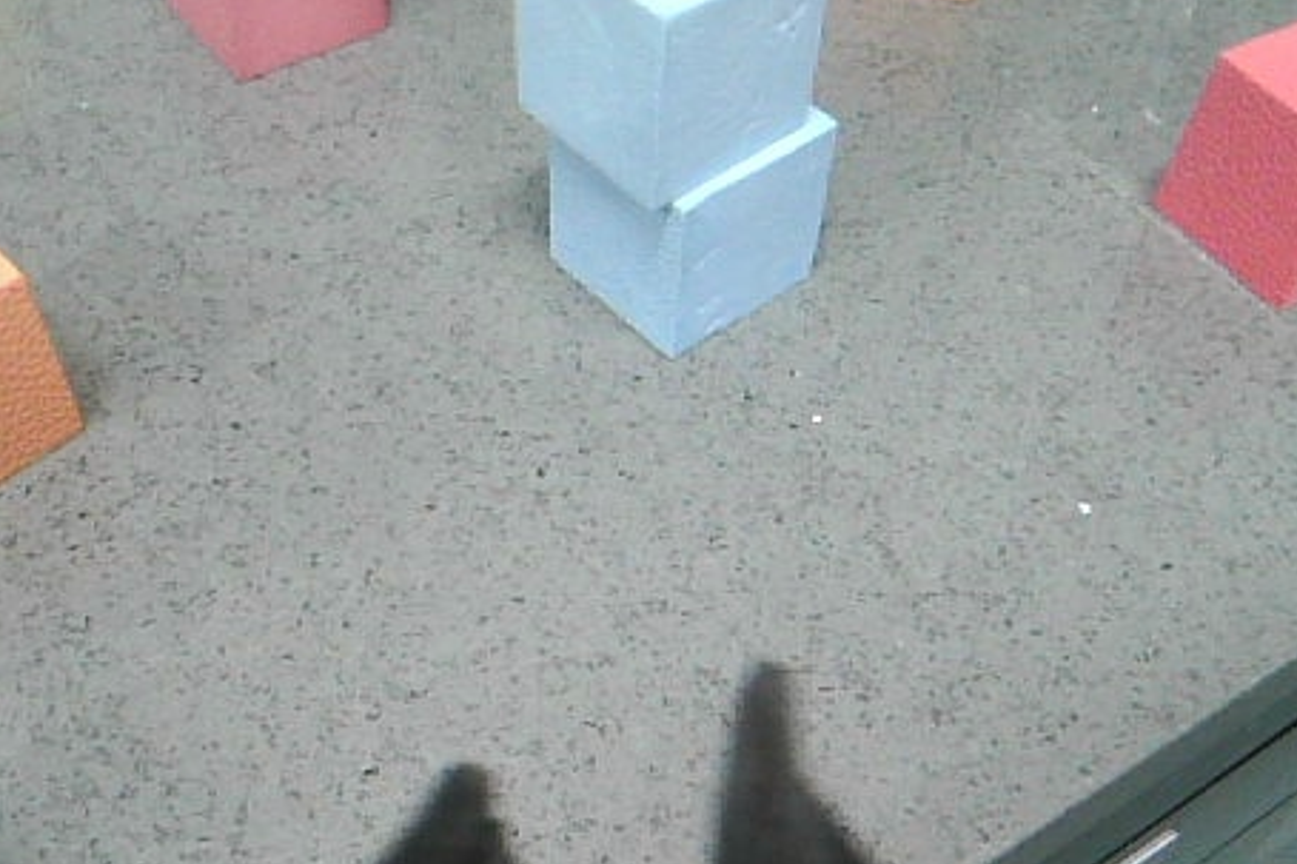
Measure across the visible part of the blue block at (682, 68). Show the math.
Physical size ≈ 8.1 cm
Opposite edges: (520, 68), (813, 68)
Size in pixels = 813 - 520 = 293 px
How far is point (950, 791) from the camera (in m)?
0.346
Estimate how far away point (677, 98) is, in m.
0.357
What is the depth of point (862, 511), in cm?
39.6
